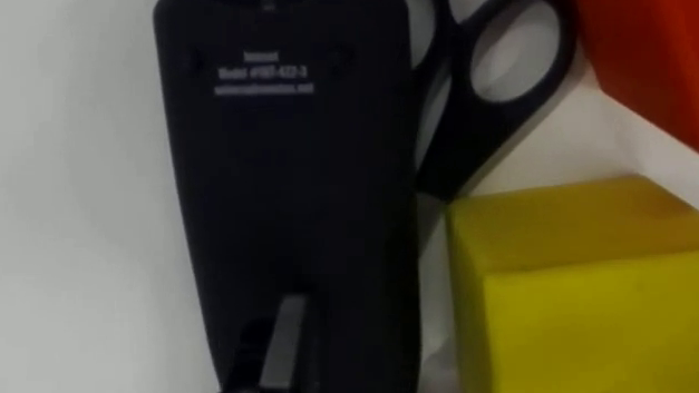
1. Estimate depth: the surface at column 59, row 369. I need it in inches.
7.6 in
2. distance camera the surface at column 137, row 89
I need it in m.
0.170 m
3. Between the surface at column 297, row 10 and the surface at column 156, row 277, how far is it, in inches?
3.1 in
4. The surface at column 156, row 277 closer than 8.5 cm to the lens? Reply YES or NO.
NO
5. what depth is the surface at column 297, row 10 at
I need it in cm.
13.9 cm
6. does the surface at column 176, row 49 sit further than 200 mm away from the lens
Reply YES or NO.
NO
